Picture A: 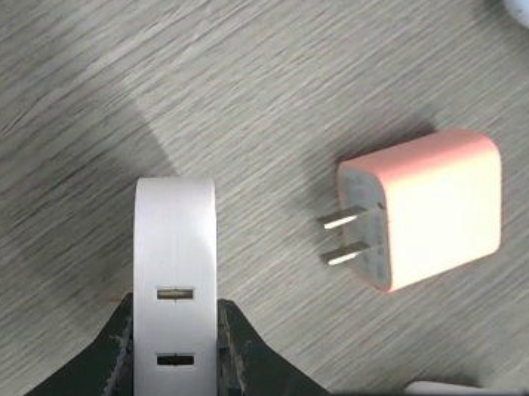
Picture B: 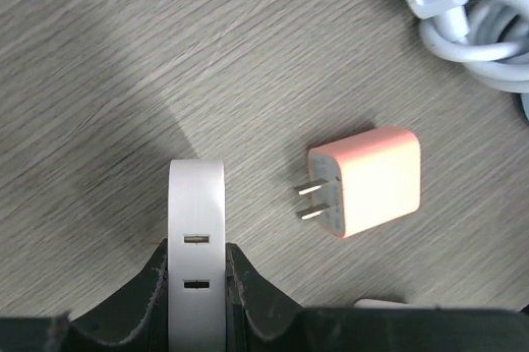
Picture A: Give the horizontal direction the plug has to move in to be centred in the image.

left

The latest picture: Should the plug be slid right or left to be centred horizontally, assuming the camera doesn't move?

left

